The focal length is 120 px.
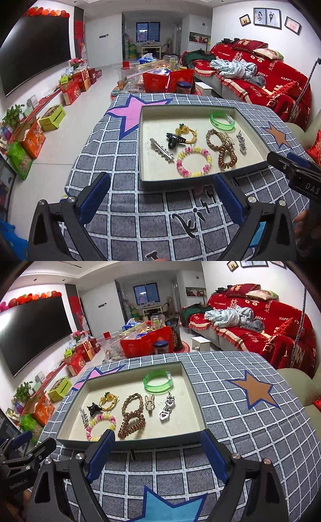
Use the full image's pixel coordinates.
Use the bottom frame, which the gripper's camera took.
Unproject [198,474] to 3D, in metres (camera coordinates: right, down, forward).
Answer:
(0.059, 0.108, 0.145)

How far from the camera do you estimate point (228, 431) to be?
183 mm

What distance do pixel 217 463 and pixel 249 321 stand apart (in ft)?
5.620

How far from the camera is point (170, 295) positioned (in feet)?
14.093

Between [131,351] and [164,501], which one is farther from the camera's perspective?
[131,351]

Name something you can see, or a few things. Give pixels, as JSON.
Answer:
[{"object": "brown coil tie", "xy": [131, 425]}]

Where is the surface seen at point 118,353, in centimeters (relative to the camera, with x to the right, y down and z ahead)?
(-26.7, -31.0, 80.1)

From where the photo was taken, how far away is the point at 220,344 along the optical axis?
129.9 cm

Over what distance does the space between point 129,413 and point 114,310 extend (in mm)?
4869

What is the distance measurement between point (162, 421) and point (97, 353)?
2874mm

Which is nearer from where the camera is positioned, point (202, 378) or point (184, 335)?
point (202, 378)

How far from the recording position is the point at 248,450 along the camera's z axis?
148 mm

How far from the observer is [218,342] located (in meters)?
1.345

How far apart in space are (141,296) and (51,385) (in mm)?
5532

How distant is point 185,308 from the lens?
218.1cm

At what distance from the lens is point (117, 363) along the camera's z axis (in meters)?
0.451

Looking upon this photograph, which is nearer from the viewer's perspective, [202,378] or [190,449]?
[190,449]

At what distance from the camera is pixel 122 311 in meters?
3.687
